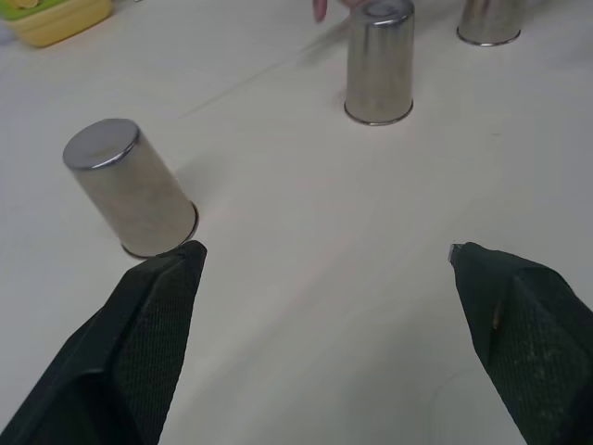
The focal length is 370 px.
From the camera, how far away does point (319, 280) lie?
209 mm

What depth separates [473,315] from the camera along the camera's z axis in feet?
0.29

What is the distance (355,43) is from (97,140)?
0.18 metres

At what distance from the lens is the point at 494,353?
0.257 ft

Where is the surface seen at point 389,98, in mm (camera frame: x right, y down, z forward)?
(71, -96, 279)

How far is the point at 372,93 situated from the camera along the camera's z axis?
0.910ft

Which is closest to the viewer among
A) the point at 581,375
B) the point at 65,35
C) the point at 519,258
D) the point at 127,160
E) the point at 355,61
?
the point at 581,375

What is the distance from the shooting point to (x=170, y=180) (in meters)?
0.23

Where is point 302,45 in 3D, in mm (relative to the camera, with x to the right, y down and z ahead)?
(6, -185, 378)

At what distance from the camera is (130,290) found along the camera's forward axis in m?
0.07

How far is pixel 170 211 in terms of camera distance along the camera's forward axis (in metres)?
0.23

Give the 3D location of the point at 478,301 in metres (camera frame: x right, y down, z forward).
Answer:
(0.043, 0.018, 0.085)

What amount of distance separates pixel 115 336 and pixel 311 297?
0.15m

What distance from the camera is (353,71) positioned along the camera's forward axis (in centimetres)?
27.6

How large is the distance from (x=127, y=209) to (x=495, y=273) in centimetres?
19.5

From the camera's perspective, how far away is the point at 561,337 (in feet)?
0.20

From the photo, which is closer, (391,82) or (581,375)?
(581,375)

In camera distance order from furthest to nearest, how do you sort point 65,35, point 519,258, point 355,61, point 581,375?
point 65,35
point 355,61
point 519,258
point 581,375

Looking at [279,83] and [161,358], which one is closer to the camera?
[161,358]

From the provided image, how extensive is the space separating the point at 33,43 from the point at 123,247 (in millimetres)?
421

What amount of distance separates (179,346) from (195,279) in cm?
1.9

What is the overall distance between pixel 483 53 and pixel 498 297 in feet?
1.07

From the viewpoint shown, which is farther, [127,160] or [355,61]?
[355,61]
